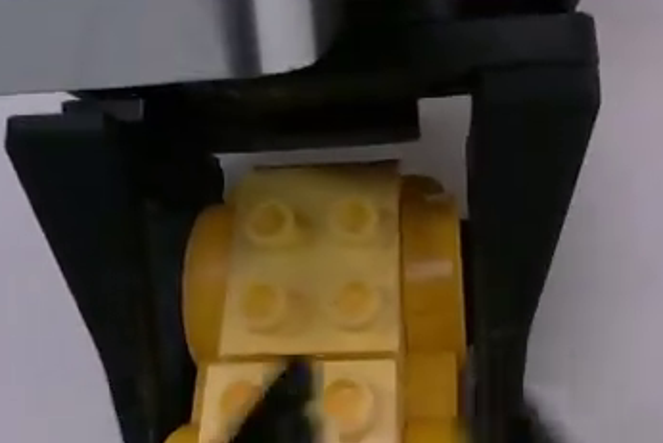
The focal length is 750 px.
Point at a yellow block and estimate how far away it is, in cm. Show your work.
Pixel: (315, 242)
Opposite edges: (229, 262), (398, 260)
Apparent span = √((398 - 229)² + (262 - 260)²) = 169 px
Actual span ≈ 3.0 cm
Distance = focal length · actual span / apparent span = 750 · 3.0 / 169 = 13.3 cm
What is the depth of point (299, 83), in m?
0.129
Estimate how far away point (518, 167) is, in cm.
12.4
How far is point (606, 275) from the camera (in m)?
0.179
